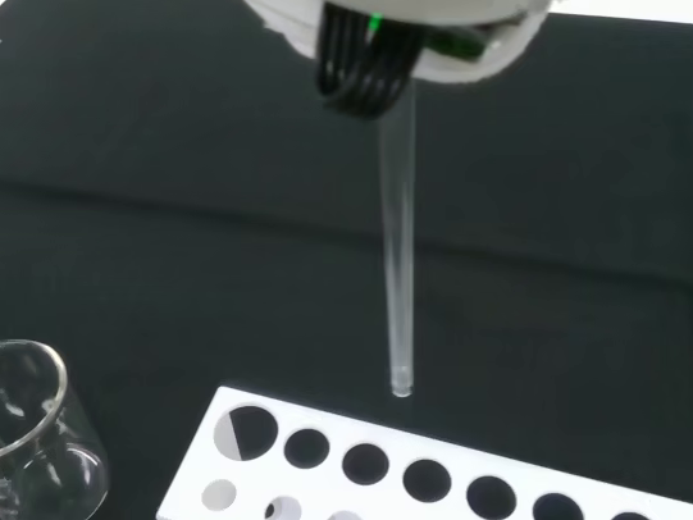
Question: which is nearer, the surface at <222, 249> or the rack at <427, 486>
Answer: rack at <427, 486>

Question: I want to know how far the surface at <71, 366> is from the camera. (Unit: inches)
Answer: 20.3

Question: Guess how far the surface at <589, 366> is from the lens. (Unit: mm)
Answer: 504

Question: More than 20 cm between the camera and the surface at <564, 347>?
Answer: Yes.

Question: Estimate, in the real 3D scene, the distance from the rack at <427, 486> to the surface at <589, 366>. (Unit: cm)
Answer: 16.3

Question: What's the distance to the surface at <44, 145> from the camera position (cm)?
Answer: 67.4

